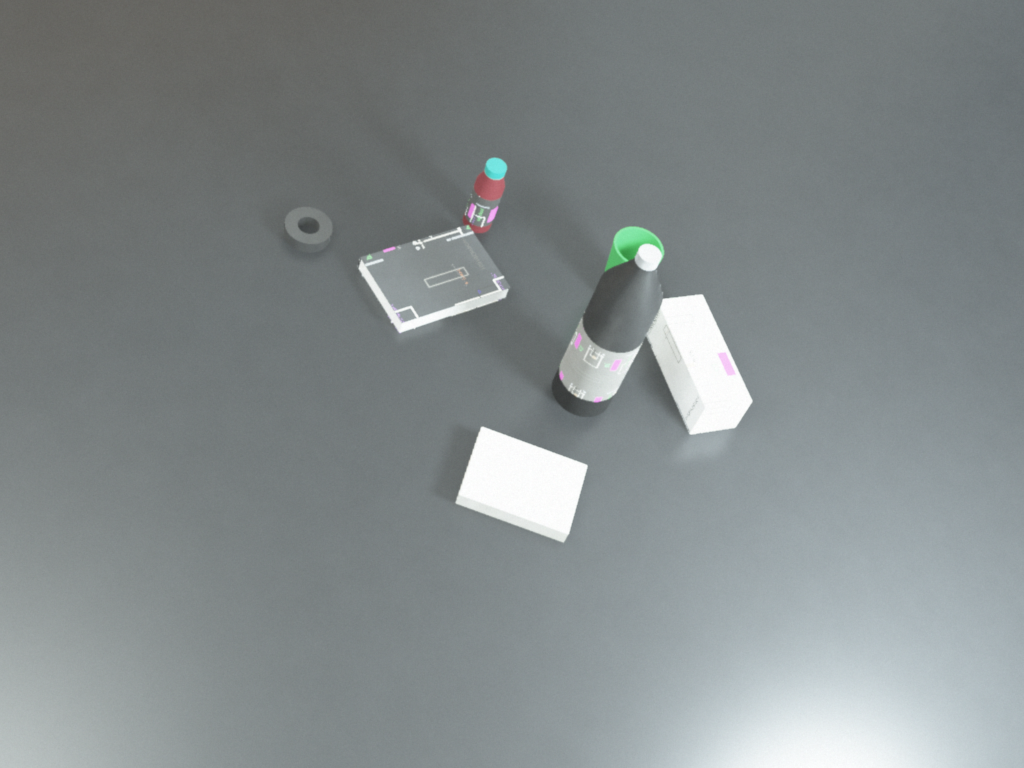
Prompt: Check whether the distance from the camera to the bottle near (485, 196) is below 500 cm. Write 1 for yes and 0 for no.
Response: 1

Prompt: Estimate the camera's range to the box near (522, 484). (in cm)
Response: 215 cm

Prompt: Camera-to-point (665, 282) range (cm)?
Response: 246 cm

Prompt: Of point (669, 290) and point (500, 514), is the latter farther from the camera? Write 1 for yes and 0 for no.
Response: 0

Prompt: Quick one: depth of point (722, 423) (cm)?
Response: 230 cm

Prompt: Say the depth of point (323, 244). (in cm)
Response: 232 cm

